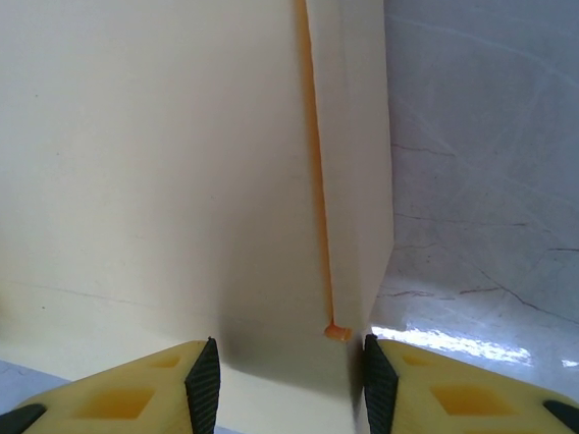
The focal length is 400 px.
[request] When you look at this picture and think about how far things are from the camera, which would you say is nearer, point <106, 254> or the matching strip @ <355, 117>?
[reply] The matching strip @ <355, 117>
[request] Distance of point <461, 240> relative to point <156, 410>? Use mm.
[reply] 81 mm
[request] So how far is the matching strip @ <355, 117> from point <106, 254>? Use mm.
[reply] 70 mm
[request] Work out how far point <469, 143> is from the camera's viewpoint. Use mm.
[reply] 97 mm
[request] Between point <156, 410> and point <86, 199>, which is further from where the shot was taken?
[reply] Point <86, 199>
